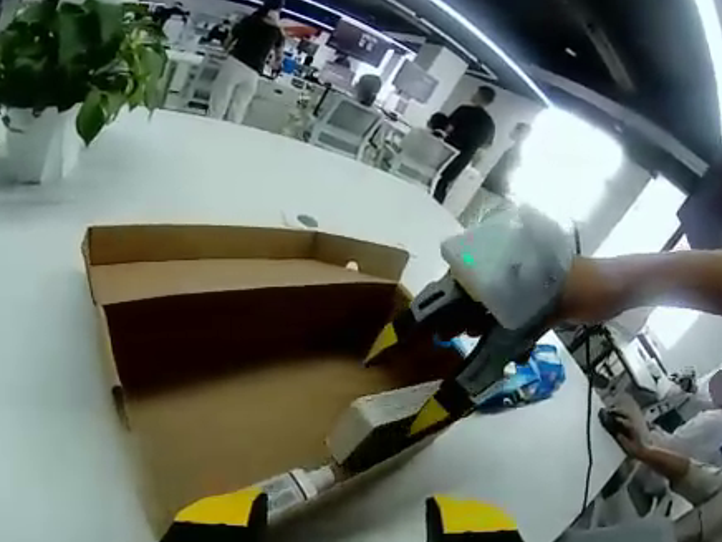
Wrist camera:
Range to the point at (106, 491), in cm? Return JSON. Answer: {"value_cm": 15.0}
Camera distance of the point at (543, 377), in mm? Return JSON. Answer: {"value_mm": 500}
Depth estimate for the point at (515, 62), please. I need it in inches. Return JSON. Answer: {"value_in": 149.3}
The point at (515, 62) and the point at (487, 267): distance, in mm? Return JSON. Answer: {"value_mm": 5042}
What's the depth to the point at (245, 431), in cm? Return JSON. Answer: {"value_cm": 24.3}
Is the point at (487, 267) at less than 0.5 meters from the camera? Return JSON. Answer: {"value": true}
